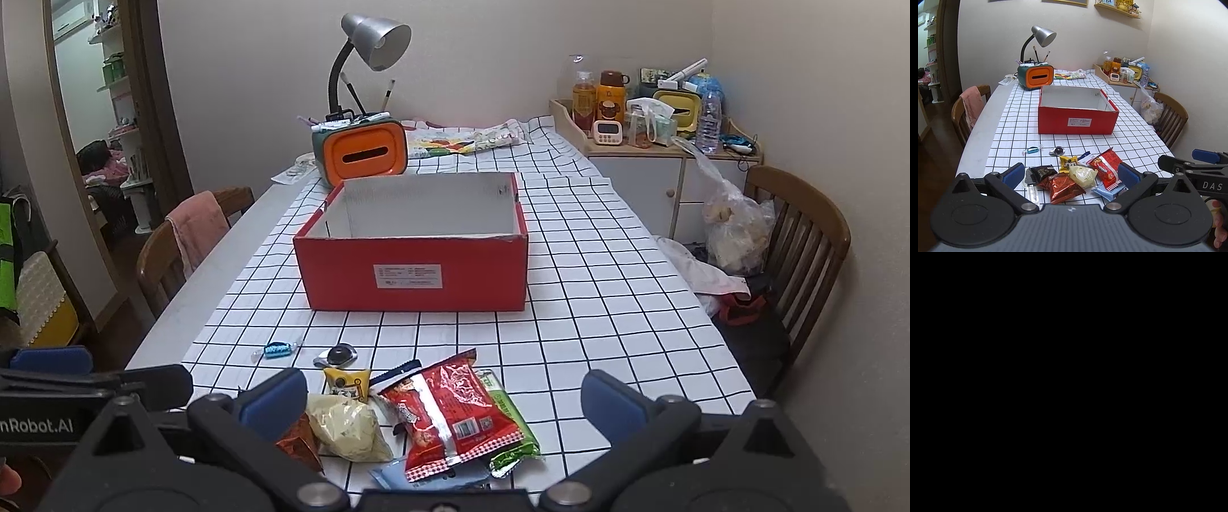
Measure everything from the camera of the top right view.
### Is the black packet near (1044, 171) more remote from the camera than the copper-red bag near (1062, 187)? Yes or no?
yes

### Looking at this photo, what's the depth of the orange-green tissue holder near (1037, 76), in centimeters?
It's about 80.1 cm away.

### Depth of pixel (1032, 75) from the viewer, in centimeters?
Around 77.5 cm.

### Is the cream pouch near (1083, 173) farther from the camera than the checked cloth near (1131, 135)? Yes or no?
no

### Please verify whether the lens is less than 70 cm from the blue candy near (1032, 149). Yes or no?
yes

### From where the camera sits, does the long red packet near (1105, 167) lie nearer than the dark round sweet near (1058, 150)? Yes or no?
yes

